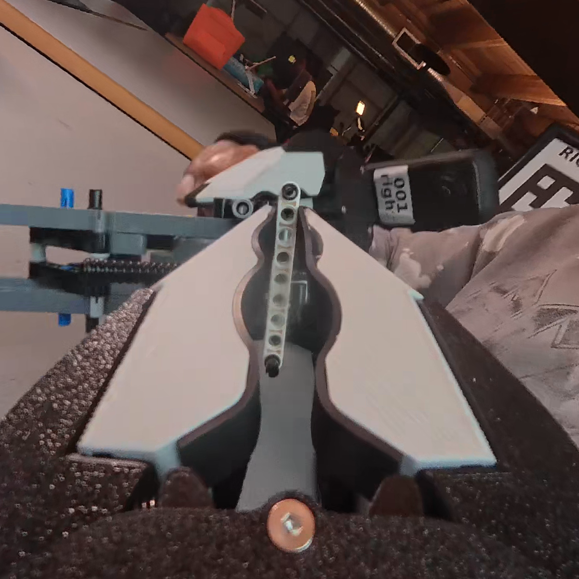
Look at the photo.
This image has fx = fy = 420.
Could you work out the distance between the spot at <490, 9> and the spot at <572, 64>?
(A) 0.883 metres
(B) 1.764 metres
(A)
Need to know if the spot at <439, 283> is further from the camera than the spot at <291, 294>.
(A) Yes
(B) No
(A)
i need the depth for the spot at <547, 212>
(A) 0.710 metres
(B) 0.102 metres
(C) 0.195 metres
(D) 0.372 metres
(D)
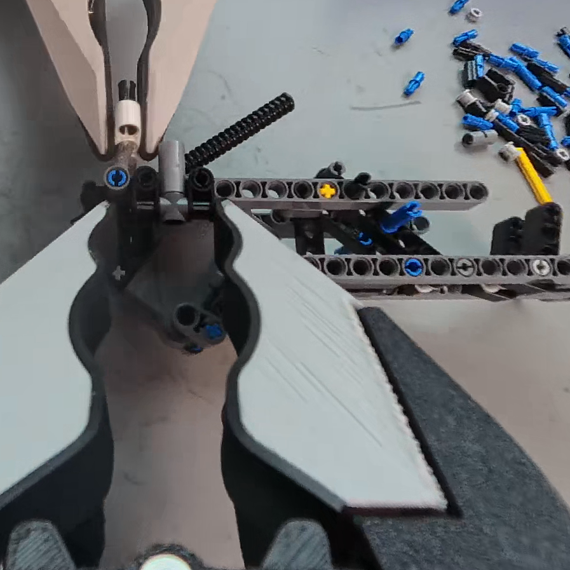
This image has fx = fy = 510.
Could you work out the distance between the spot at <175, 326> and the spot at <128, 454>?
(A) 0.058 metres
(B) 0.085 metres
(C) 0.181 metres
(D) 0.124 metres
(A)
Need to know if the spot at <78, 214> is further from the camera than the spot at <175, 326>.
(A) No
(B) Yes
(B)
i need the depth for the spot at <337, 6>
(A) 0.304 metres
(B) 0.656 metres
(A)
